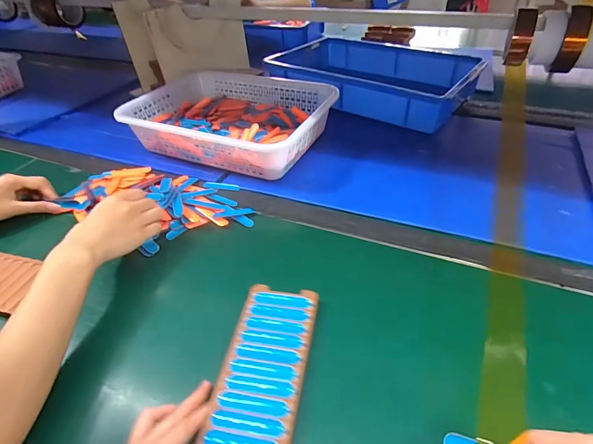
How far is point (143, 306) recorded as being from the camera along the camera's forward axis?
0.413m

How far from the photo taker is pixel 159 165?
0.650 metres

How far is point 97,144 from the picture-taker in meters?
0.735

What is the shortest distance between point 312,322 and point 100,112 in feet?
2.671

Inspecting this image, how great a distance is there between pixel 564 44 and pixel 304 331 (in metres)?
0.611

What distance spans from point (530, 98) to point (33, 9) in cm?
146.2

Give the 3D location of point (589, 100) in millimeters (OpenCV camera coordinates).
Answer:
(785, -325, 913)

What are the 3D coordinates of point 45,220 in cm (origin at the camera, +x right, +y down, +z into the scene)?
(-38.0, -0.2, 54.5)

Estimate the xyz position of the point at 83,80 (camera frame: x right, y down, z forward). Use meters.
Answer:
(-0.692, -0.462, 1.168)

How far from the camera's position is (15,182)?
0.536m

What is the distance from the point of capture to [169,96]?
74.7cm

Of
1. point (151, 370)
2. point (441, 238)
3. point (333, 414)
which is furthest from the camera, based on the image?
point (441, 238)

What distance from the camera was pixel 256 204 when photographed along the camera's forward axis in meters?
0.544

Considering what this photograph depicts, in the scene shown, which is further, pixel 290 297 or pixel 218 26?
pixel 218 26

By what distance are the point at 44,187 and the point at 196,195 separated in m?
0.229

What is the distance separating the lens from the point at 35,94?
3.248 feet

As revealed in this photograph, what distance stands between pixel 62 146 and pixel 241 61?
47.6cm

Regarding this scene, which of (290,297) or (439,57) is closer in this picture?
(290,297)

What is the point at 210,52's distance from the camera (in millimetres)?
860

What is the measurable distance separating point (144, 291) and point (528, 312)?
1.412ft

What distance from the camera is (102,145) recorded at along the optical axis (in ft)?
2.398

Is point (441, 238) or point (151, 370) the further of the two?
point (441, 238)

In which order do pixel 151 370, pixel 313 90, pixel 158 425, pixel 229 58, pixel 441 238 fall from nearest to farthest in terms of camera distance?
pixel 158 425 → pixel 151 370 → pixel 441 238 → pixel 313 90 → pixel 229 58
